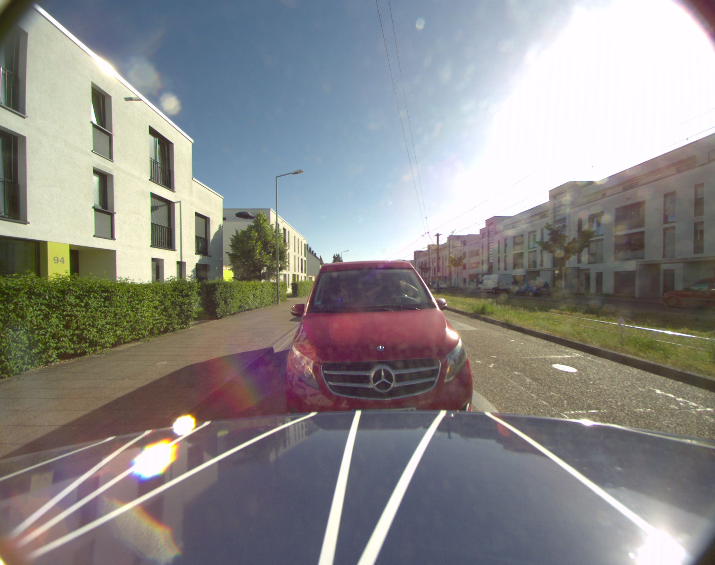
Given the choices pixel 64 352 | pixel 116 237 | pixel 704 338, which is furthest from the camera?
pixel 116 237

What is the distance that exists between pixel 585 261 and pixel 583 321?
24104 mm

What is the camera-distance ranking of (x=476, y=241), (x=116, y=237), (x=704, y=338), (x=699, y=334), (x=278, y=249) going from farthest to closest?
(x=476, y=241)
(x=278, y=249)
(x=116, y=237)
(x=699, y=334)
(x=704, y=338)

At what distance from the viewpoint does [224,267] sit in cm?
1971

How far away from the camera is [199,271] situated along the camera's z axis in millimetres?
14523

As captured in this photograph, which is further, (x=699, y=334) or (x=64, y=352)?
(x=699, y=334)

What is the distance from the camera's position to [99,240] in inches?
343

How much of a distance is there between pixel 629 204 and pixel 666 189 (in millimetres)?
2705

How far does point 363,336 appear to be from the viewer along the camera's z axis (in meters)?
2.54

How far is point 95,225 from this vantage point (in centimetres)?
860

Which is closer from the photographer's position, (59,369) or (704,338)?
(59,369)

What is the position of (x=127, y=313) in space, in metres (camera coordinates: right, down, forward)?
(-5.25, 0.64, 5.69)

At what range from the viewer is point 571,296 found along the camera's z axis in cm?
2254

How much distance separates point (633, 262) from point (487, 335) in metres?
26.7

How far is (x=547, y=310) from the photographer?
13074mm

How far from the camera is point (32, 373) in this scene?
4.08m

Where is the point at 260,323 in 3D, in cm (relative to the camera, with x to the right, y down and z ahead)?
(-381, 146, 967)

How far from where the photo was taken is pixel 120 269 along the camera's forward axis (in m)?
9.44

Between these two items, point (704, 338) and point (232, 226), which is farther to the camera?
point (232, 226)

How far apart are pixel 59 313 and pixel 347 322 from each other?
527 cm

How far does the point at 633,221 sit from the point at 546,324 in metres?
25.4

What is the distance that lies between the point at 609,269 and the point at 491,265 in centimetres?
2201

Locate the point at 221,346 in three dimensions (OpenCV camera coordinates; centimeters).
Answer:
(-340, 152, 623)
